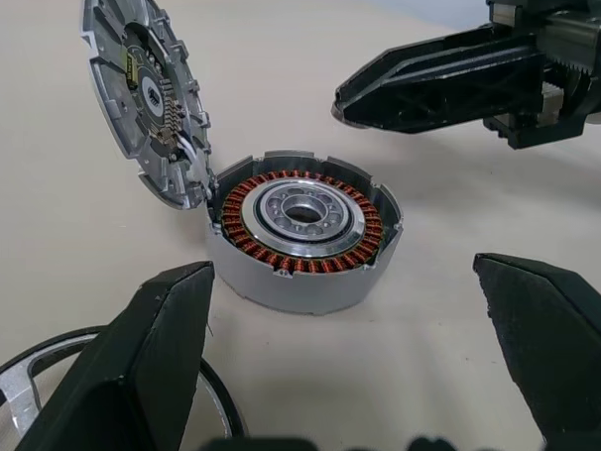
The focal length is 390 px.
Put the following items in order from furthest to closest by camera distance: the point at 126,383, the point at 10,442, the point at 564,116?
1. the point at 564,116
2. the point at 10,442
3. the point at 126,383

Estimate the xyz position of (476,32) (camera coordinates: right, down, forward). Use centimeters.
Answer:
(7.1, -7.8, 15.5)

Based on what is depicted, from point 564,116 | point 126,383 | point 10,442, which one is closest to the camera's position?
point 126,383

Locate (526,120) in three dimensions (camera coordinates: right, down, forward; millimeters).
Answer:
(87, -41, 150)

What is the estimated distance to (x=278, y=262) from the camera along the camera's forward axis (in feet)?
0.487

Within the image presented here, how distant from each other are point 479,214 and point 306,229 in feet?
0.405

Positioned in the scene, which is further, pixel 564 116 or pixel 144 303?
pixel 564 116

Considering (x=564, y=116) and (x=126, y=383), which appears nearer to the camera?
(x=126, y=383)

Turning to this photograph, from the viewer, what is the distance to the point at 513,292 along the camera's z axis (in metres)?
0.088

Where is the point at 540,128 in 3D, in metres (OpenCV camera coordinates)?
(0.093, -0.038, 0.149)

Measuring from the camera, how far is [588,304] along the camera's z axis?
0.228 ft

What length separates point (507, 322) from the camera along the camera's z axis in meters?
0.090

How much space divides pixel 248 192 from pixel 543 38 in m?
0.124

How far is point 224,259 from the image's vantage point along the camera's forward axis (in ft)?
0.505

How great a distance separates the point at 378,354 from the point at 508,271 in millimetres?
74

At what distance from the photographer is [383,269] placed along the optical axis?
0.164 m

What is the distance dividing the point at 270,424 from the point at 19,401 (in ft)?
0.233

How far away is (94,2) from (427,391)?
160 mm

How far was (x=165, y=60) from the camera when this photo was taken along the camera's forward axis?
143 millimetres

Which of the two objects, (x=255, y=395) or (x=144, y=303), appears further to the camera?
(x=255, y=395)

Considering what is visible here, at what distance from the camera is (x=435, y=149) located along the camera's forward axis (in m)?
0.277

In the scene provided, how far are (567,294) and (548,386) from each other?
1.8 centimetres

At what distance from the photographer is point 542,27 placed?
13.4cm
